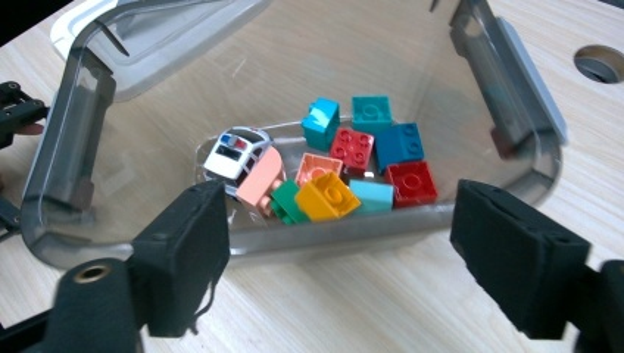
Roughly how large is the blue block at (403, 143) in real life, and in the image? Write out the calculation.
True span: about 3.5 cm
Opposite edges: (377, 153), (420, 138)
Span in the image = sqrt((420 - 377)^2 + (153 - 138)^2) = 46 px
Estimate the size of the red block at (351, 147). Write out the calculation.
True span: about 3.5 cm
Opposite edges: (344, 172), (356, 131)
Span in the image = sqrt((356 - 344)^2 + (172 - 131)^2) = 43 px
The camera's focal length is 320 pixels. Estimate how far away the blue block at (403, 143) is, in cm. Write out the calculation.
Distance from the camera = focal length * true span / span in the image = 320 * 3.5 / 46 = 24.3 cm
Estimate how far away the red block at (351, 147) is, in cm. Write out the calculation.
Distance from the camera = focal length * true span / span in the image = 320 * 3.5 / 43 = 26.0 cm
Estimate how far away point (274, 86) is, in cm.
32.7
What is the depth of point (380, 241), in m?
0.13
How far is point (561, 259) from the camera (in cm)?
6.3
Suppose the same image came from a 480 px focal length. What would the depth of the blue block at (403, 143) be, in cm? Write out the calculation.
Distance from the camera = focal length * true span / span in the image = 480 * 3.5 / 46 = 36.5 cm
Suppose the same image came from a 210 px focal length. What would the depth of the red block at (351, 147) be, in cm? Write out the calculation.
Distance from the camera = focal length * true span / span in the image = 210 * 3.5 / 43 = 17.1 cm
